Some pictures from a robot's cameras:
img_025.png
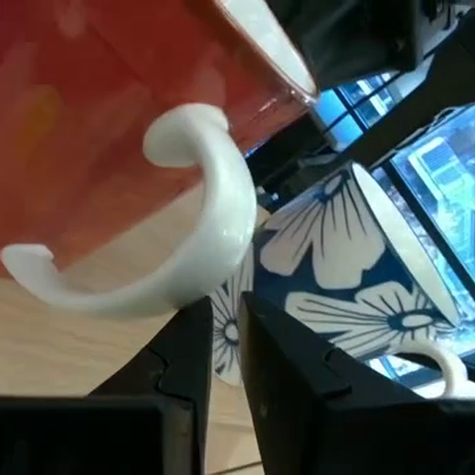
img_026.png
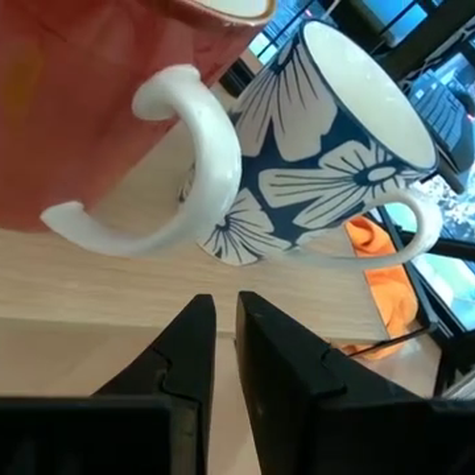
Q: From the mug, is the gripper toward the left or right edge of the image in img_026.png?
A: right
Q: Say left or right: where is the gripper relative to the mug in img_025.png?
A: right
